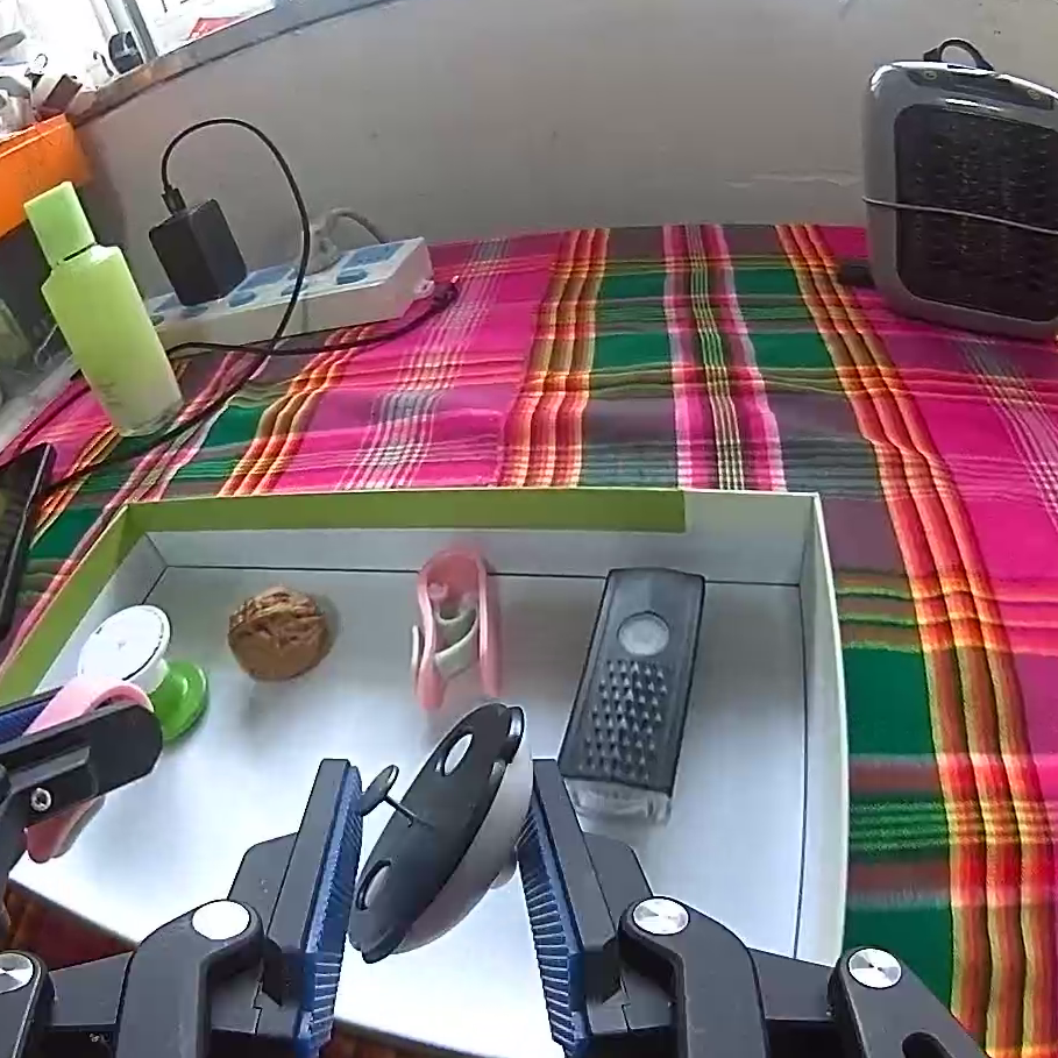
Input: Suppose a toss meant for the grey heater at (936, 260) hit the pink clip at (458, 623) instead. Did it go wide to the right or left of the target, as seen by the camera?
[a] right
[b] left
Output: [b]
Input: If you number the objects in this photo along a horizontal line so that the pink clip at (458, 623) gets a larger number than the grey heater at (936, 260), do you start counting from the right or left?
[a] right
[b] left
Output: [a]
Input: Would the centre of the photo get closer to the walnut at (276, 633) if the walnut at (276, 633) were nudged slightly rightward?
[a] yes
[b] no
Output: [a]
